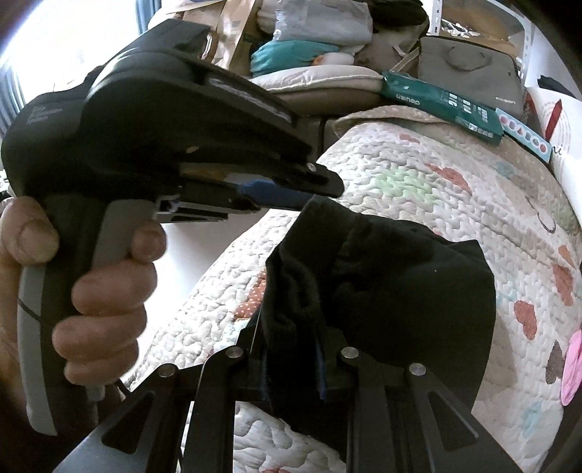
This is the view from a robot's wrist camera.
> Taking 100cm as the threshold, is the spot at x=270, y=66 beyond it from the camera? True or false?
False.
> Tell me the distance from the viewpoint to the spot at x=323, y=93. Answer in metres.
0.431m.
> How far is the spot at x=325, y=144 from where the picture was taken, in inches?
26.5in.
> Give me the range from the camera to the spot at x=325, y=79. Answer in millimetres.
395mm.
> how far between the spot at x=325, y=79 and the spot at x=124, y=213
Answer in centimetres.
52.0cm.
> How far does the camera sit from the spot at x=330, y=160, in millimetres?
339mm.
